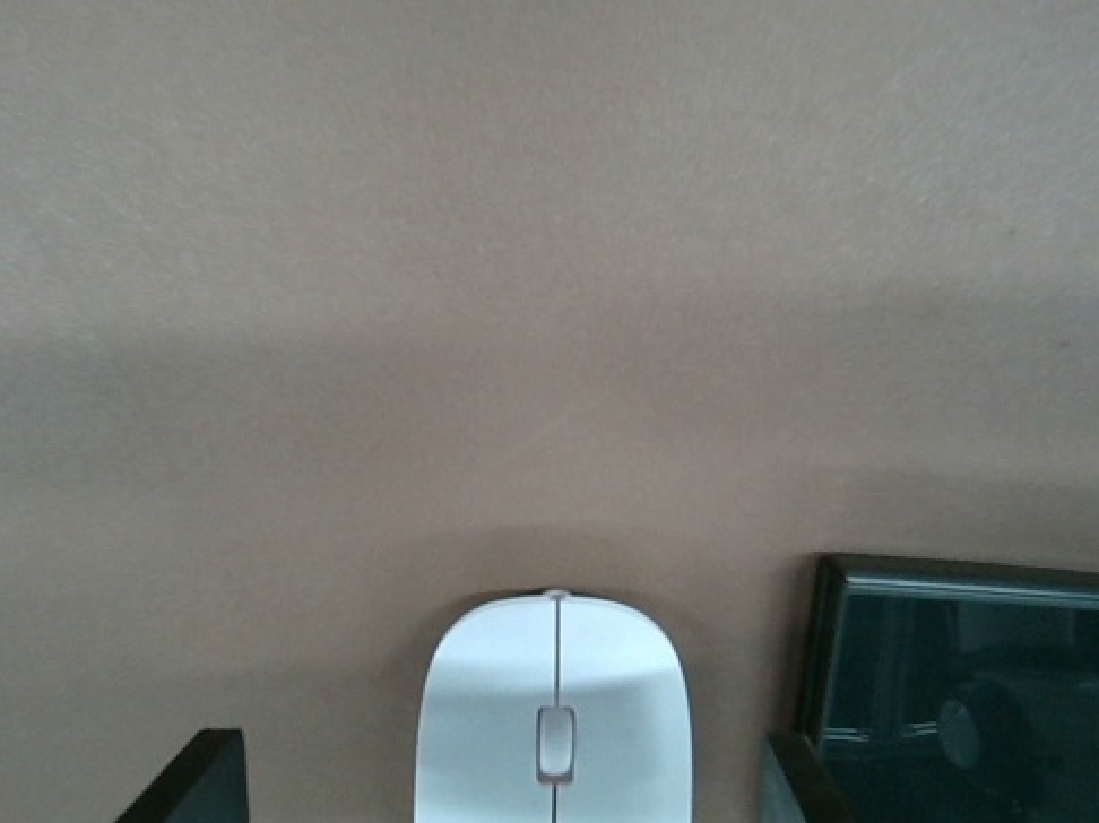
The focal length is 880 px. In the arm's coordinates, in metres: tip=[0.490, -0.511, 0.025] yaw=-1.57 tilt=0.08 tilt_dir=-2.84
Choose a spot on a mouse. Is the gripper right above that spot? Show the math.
Mouse: at (552, 790)
Spot straight below the gripper: (504, 772)
Gap right in the image ≈ 0.009 m
Gap up in the image ≈ -0.004 m
Image right, in the arm's axes = (cos(yaw), sin(yaw)) = (cos(-1.57), sin(-1.57)) = (0.001, -1.000)
Image up, in the arm's axes = (-sin(yaw), cos(yaw)) = (1.000, 0.001)
Move = gap right · image right + gap up · image up = 0.009 · (0.001, -1.000) + (-0.004) · (1.000, 0.001) = (-0.004, -0.009) m
Goal = tip + move = (0.490, -0.511) + (-0.004, -0.009) = (0.486, -0.520) m
Distance to move = √((-0.004)² + (-0.009)²) = 0.010 m
Lined up (within 0.02 m)? 0.010 < 0.02, so yes
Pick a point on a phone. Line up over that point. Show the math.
Phone: at (989, 731)
Spot straight below the gripper: (504, 772)
Gap right in the image ≈ 0.099 m
Gap up in the image ≈ -0.001 m
Image right, in the arm's axes = (cos(yaw), sin(yaw)) = (cos(-1.57), sin(-1.57)) = (0.001, -1.000)
Image up, in the arm's axes = (-sin(yaw), cos(yaw)) = (1.000, 0.001)
Move = gap right · image right + gap up · image up = 0.099 · (0.001, -1.000) + (-0.001) · (1.000, 0.001) = (-0.001, -0.099) m
Goal = tip + move = (0.490, -0.511) + (-0.001, -0.099) = (0.489, -0.610) m
Distance to move = √((-0.001)² + (-0.099)²) = 0.099 m
Lined up to begin with (within 0.02 m)? 0.099 ≥ 0.02, so no
